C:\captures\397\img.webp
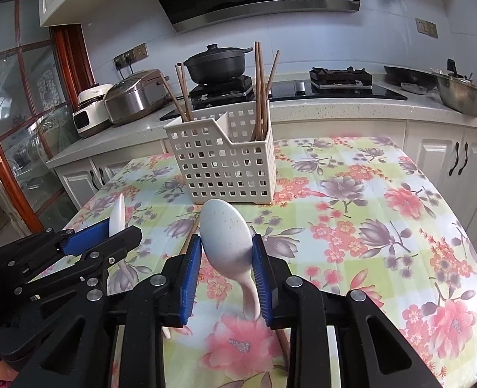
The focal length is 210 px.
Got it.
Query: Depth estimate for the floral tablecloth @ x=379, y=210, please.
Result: 273 millimetres.
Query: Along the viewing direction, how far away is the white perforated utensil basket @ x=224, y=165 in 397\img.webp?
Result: 312 millimetres.
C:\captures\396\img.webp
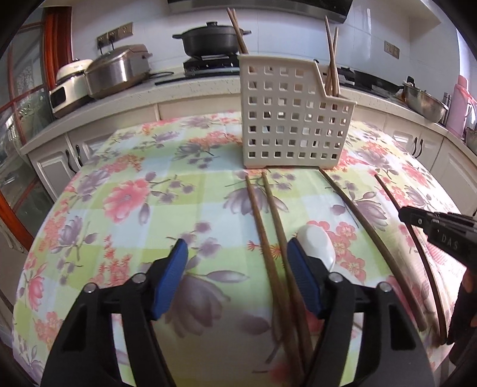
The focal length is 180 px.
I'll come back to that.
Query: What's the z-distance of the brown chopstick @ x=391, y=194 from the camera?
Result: 209 millimetres.
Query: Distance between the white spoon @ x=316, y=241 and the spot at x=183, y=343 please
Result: 134 millimetres.
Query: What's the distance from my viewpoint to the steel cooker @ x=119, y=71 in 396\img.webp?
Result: 476 millimetres.
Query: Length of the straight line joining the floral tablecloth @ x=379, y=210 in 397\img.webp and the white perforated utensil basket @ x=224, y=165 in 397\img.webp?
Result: 249 millimetres.
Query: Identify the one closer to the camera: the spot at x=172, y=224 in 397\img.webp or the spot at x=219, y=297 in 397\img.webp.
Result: The spot at x=219, y=297 in 397\img.webp.
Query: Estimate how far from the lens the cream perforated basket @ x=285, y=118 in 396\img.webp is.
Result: 199 millimetres.
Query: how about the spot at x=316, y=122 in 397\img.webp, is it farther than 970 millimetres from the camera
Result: No.
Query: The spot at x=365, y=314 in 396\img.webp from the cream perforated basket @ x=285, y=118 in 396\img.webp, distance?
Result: 205 millimetres.
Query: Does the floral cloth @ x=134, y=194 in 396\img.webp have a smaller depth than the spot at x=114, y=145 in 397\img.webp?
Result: Yes.
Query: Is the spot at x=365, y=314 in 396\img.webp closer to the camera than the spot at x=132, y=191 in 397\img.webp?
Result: Yes.
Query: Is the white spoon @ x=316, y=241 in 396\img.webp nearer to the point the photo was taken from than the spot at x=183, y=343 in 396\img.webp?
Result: No.
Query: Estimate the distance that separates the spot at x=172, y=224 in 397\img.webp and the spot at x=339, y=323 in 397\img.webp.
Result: 313 millimetres.
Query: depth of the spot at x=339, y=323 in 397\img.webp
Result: 66 millimetres.
